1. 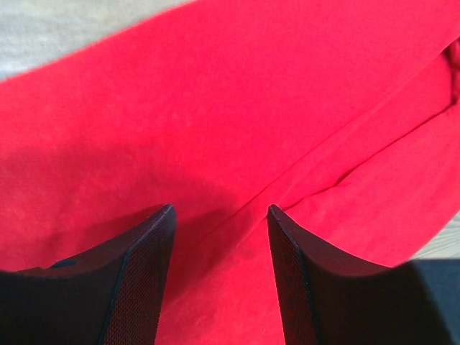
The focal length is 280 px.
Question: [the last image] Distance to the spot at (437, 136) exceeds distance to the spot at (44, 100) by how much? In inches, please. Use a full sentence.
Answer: The depth of the spot at (437, 136) minus the depth of the spot at (44, 100) comes out to 4.8 inches.

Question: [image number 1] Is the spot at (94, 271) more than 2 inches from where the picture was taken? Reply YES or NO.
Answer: YES

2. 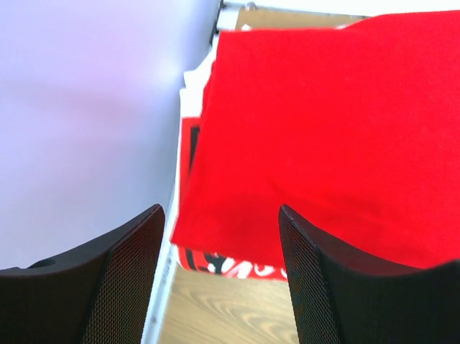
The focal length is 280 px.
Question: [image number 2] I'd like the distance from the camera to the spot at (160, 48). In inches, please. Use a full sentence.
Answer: From where the picture was taken, the spot at (160, 48) is about 11.2 inches away.

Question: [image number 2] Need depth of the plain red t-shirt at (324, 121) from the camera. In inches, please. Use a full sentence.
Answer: Looking through the camera, the plain red t-shirt at (324, 121) is about 9.4 inches away.

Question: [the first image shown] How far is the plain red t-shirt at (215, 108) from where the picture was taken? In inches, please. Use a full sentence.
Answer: The z-distance from the camera to the plain red t-shirt at (215, 108) is 6.4 inches.

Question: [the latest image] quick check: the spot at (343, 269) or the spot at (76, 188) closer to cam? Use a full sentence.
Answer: Of the spot at (343, 269) and the spot at (76, 188), nearest the camera position is the spot at (343, 269).

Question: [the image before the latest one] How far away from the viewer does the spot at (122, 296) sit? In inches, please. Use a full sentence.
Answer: Relative to the camera, the spot at (122, 296) sits at a depth of 3.1 inches.

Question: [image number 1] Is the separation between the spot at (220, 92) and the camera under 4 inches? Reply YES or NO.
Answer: NO

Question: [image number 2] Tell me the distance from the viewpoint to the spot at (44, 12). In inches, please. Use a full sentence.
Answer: Judging by eye, the spot at (44, 12) is 7.0 inches from the camera.

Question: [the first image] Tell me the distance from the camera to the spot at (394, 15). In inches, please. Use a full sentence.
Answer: The spot at (394, 15) lies at roughly 8.6 inches from the camera.

